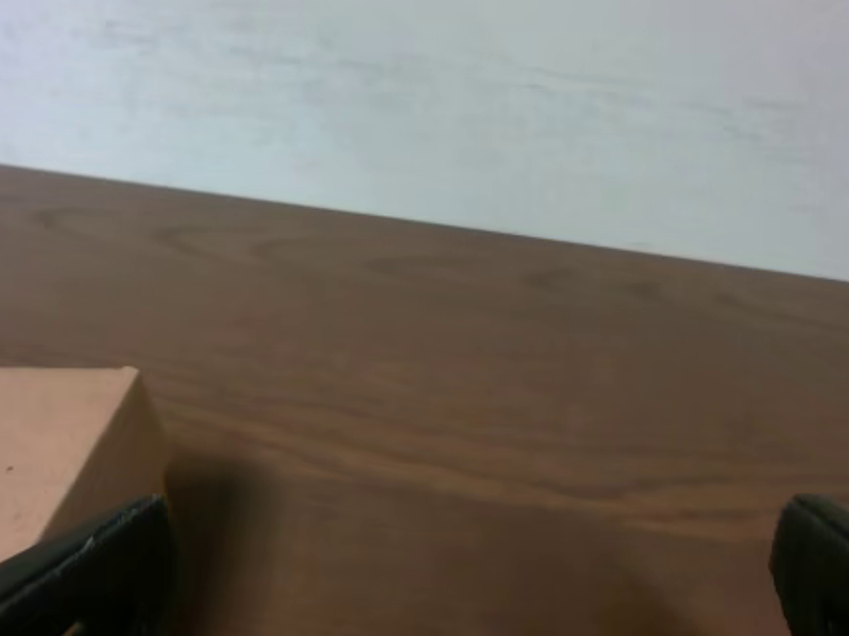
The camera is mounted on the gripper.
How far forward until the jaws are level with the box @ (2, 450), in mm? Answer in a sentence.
For the fingertips to be even with the box @ (2, 450), the arm must advance 86 millimeters.
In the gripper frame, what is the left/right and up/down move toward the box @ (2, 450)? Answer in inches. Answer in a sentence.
To center the box @ (2, 450) on the tool axis, the gripper moves 5.8 inches to the left and 1.9 inches down.
